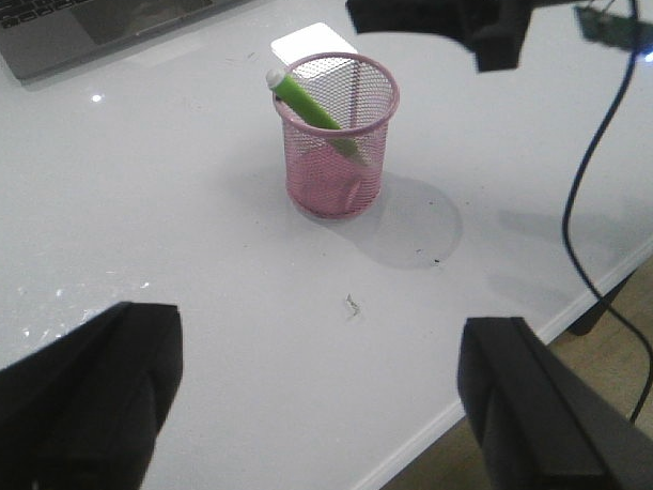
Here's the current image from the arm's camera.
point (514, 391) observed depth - 8.6 cm
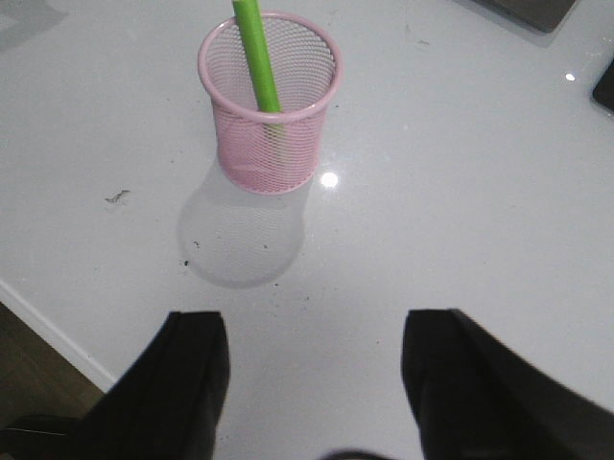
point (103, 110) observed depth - 38.3 cm
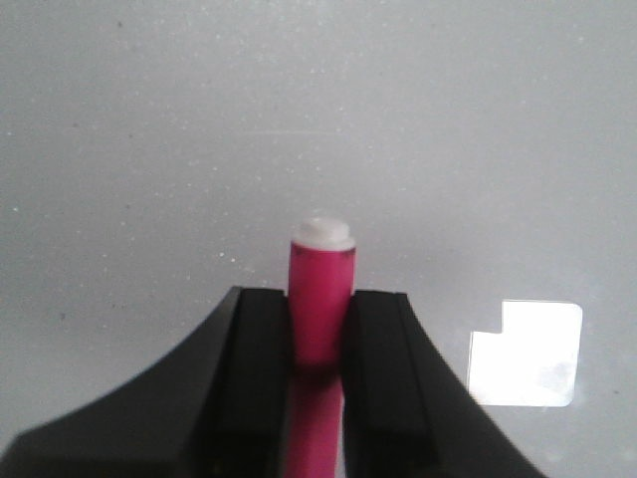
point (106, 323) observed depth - 13.6 cm
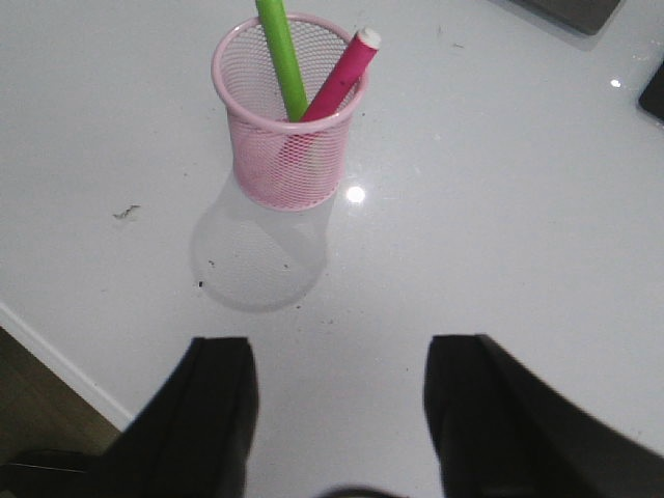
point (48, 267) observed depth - 32.8 cm
